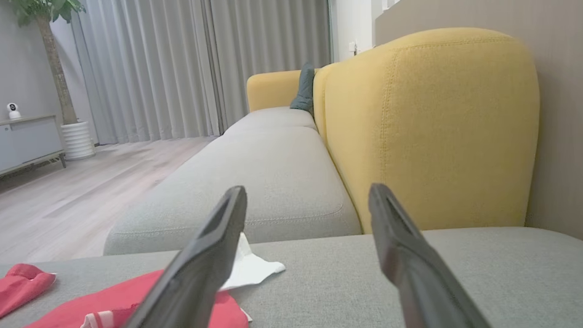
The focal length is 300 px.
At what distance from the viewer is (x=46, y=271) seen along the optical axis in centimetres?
44.4

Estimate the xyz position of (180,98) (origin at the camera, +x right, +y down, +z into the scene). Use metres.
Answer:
(-1.353, -0.805, 3.778)

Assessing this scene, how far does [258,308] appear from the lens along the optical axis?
315 mm

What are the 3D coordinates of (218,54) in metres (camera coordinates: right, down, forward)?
(-0.867, -1.301, 3.658)

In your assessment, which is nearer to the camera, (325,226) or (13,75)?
(325,226)

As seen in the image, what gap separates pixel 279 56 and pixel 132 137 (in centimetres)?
213.0

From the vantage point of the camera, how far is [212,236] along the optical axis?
0.284 feet

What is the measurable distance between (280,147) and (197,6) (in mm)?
3117

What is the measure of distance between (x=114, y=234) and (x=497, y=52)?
0.81m

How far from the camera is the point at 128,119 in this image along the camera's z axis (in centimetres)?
386.7

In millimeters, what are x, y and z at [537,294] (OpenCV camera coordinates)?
(256, 136, 295)

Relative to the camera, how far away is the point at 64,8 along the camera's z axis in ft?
9.50

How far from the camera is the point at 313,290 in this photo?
13.17 inches

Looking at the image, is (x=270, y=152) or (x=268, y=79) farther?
(x=268, y=79)

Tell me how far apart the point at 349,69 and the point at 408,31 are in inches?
20.62

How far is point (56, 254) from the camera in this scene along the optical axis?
126.5cm

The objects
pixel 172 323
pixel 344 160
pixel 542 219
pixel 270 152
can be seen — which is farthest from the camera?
pixel 270 152

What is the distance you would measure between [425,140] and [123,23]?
13.436 feet

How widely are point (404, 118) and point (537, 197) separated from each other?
0.32m

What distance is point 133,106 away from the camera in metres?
3.83

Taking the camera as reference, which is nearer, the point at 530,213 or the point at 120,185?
the point at 530,213

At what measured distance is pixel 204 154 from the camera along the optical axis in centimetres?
117.9

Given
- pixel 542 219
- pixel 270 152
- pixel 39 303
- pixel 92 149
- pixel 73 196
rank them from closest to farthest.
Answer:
pixel 39 303
pixel 542 219
pixel 270 152
pixel 73 196
pixel 92 149
